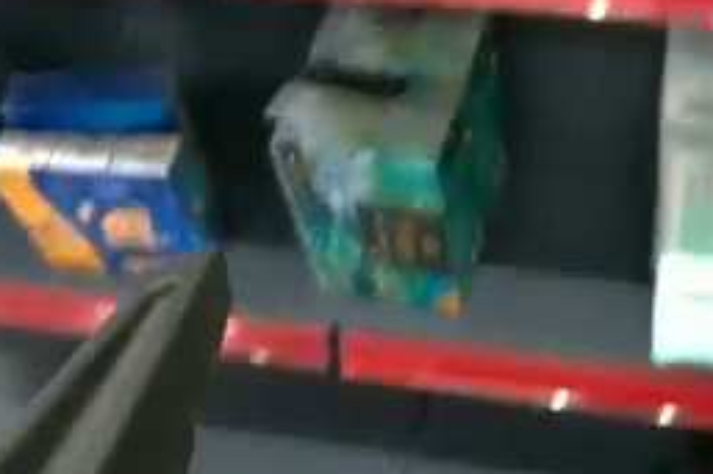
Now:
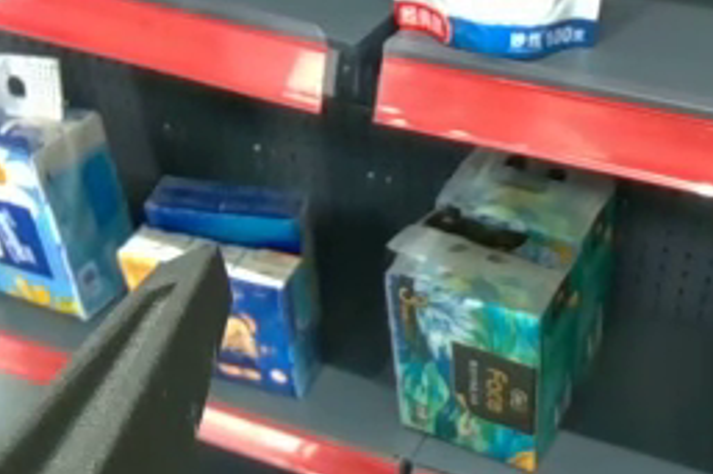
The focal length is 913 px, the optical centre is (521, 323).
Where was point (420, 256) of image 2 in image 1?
[302, 118]
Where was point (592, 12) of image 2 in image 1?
out of view
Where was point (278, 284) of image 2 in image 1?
[163, 168]
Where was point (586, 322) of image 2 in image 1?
[487, 154]
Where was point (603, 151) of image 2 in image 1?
out of view
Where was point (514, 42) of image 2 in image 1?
out of view
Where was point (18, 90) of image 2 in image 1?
out of view
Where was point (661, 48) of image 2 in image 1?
out of view
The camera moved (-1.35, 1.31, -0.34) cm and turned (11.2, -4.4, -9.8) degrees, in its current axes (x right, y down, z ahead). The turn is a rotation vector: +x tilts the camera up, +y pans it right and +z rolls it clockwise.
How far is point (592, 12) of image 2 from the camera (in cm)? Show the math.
Same point in image 1: out of view, so can't triangulate
Depth ≈ 53.2 cm
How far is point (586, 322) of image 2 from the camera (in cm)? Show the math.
Same point in image 1: (487, 154)
Lens distortion: small
With the camera's turn undone = (487, 154) rotated by (-11.2, 4.4, 9.8) degrees = (571, 336)
Parallax in x = 571 - 586 = -15 px
Pixels from centre = 571 - 521 = 50 px
Depth = (focal length · move right - pixels from centre · move ahead) / parallax = (913 · (-1.35) - 50 · (-0.34)) / (-15) = (-1232.55 - (-17)) / (-15) = -1215.55 / (-15) = 81.0 cm
